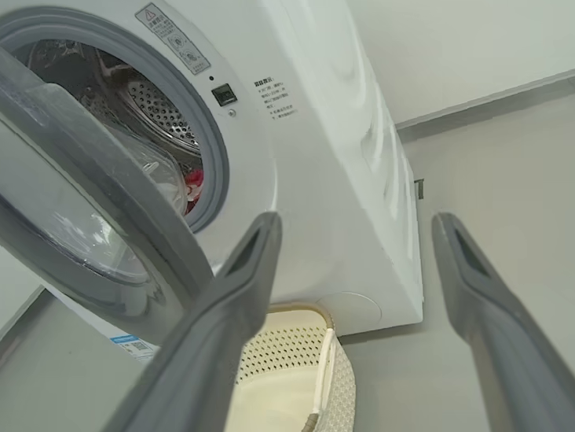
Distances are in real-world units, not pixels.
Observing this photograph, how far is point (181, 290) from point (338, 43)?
427 millimetres

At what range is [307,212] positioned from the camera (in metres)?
0.50

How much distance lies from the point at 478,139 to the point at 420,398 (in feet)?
2.28

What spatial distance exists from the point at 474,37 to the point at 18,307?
4.936 feet

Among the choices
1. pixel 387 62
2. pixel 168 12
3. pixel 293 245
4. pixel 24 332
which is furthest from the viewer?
pixel 24 332

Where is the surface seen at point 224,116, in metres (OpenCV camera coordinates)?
(-0.070, -0.114, 0.458)

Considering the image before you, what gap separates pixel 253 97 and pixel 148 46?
0.12 meters

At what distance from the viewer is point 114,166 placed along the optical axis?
0.941 ft

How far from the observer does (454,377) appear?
53.2 cm

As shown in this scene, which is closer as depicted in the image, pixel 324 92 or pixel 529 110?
pixel 324 92

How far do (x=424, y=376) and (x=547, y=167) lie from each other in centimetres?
53.6

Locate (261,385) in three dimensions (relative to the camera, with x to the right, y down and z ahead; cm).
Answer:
(-4.5, 29.9, 69.3)

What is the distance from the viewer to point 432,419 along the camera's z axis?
50.3cm

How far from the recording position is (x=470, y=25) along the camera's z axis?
2.758 feet

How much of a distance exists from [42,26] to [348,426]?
59.6cm

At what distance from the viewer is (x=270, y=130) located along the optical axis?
441 mm

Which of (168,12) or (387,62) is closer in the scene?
(168,12)

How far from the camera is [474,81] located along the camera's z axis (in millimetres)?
916

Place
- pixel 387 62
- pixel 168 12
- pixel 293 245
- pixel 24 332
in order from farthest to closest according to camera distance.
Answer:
1. pixel 24 332
2. pixel 387 62
3. pixel 293 245
4. pixel 168 12

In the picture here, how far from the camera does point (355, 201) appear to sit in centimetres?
48.0

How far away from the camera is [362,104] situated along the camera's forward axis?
0.61 metres

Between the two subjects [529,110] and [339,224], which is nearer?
[339,224]

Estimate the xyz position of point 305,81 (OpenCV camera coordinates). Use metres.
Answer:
(0.019, -0.139, 0.403)
